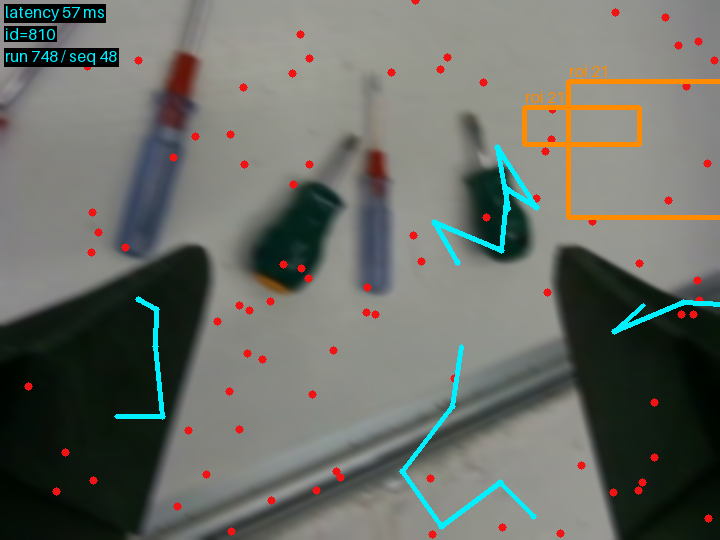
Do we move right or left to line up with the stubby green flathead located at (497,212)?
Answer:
Going by the photo, right.
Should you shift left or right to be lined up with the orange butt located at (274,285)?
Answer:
For the orange butt located at (274,285), it's left.
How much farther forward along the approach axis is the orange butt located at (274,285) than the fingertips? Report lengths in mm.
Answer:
Something like 67 mm.
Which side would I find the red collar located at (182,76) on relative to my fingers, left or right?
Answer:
Hmm, left.
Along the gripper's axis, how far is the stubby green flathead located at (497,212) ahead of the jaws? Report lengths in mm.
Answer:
About 133 mm along the axis.
